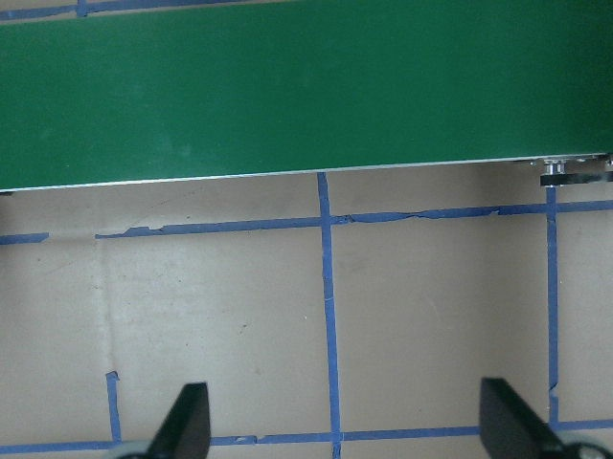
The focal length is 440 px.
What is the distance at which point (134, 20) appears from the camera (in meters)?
0.40

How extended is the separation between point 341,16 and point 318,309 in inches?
11.60

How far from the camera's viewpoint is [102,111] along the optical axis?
41.1 cm

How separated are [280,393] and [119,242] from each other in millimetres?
246

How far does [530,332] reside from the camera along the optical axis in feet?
1.59

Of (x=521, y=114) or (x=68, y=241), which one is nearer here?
(x=521, y=114)

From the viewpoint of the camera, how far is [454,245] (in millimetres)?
479

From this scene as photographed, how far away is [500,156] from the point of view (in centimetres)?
40.5

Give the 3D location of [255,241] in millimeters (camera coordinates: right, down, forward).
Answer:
(-60, 14, 484)

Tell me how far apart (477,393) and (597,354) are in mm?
138

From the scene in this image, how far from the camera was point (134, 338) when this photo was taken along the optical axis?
1.632ft

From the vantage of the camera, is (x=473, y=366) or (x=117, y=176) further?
(x=473, y=366)

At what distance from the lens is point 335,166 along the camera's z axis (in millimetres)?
409

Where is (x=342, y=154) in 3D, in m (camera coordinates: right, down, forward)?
(0.029, -0.069, 0.408)

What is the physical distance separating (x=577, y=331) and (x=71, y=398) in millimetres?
572

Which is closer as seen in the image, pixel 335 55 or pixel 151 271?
pixel 335 55

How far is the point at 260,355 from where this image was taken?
495 millimetres

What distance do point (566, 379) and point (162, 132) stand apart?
0.50 meters

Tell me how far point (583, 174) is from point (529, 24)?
0.15m

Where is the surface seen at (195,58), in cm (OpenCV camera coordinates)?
(-10.5, -15.6, 40.4)

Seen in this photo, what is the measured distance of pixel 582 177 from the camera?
1.398 ft
